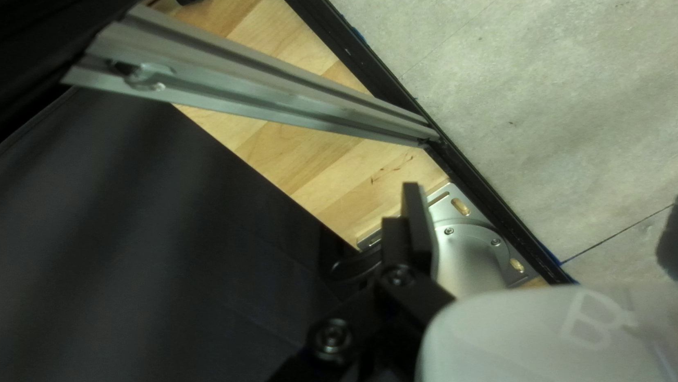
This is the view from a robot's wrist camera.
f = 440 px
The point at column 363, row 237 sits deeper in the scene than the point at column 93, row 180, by 6.9 centimeters.
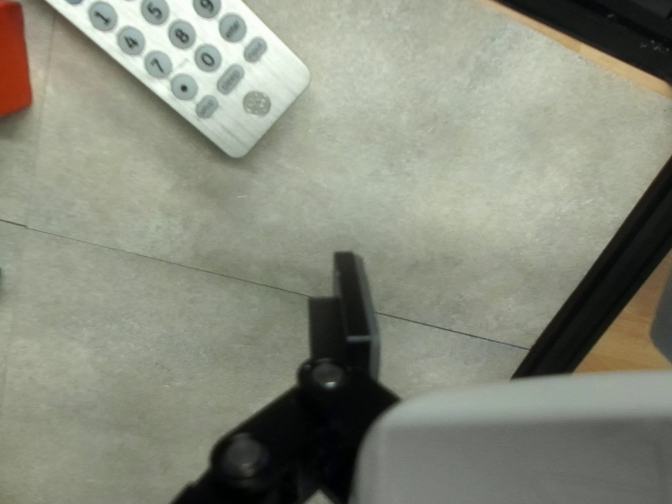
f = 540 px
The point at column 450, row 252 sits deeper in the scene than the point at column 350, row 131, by 4.3 centimeters.
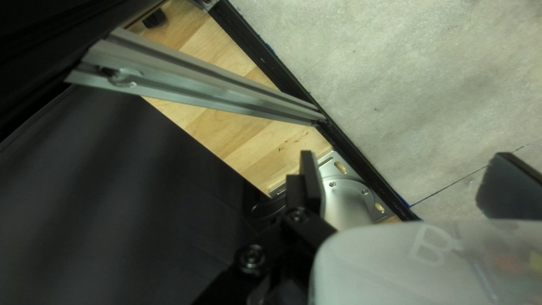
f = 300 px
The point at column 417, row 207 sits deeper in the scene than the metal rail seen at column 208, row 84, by 34.7 centimeters.
